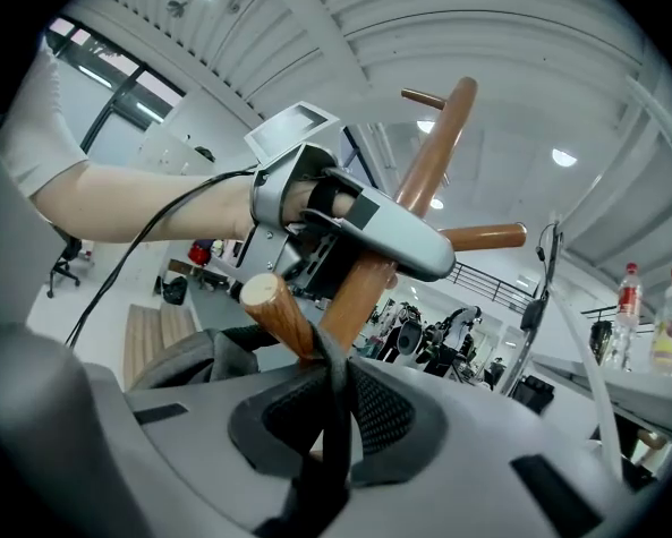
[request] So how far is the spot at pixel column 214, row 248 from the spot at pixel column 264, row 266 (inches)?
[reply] Straight line: 106.2 in.
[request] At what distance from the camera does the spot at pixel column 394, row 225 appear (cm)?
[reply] It's roughly 9.4 cm from the lens.
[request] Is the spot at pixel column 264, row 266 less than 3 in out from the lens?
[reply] no
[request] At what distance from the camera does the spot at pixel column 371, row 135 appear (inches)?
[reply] It's roughly 142.7 in from the lens.
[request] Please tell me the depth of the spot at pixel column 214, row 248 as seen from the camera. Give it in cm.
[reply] Looks like 219.3 cm.
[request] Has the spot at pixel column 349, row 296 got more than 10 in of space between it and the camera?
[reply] no
